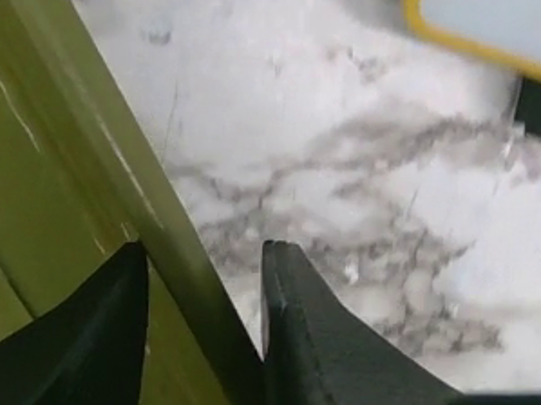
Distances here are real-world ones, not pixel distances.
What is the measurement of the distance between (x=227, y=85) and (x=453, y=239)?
12.4cm

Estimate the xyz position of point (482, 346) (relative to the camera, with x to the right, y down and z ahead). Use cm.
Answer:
(9.7, 6.6, 36.7)

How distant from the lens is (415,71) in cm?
31.7

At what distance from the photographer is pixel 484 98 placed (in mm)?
330

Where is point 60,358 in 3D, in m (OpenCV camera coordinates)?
(-0.024, 0.017, 0.088)

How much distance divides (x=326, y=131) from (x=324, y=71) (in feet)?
0.078

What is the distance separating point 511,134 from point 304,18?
108 millimetres

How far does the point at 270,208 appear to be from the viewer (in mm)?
313

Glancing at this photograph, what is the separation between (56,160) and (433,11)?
0.139 meters

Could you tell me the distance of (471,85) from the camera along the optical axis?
0.327m

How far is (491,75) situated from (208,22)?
0.123 m

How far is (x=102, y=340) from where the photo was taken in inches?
3.71

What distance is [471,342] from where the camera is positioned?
0.364m

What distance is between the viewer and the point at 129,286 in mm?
121

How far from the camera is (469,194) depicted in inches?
13.43

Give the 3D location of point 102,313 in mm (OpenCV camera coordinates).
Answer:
(-23, 15, 105)

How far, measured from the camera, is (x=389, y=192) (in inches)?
12.93

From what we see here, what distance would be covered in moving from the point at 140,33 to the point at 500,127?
0.159 meters
